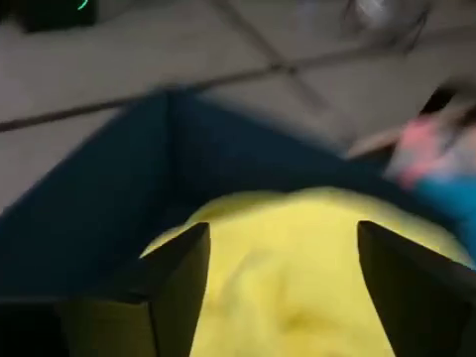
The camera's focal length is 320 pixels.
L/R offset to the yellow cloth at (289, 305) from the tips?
right: 1.2 cm
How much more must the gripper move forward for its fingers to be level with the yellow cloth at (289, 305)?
9.7 cm
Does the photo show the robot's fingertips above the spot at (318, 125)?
no
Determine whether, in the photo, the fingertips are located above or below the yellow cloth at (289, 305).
above
